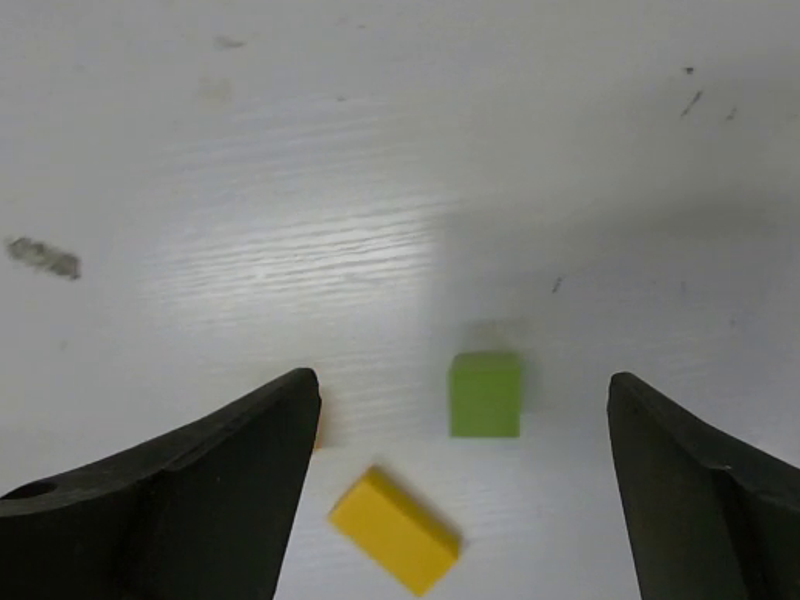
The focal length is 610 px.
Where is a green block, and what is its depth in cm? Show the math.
Location: (486, 393)
Opposite edges: (485, 351), (485, 436)
Apparent size = 436 - 351 = 85 px
Physical size ≈ 3.2 cm
Depth = focal length · physical size / apparent size = 610 · 3.2 / 85 = 23.0 cm
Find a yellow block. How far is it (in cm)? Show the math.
Location: (395, 529)
Opposite edges: (350, 490), (447, 572)
Apparent size = √((447 - 350)² + (572 - 490)²) = 127 px
Physical size ≈ 5.0 cm
Depth = focal length · physical size / apparent size = 610 · 5.0 / 127 = 24.0 cm
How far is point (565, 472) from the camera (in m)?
0.24
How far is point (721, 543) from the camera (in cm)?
7.9
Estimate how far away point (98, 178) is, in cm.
23.5
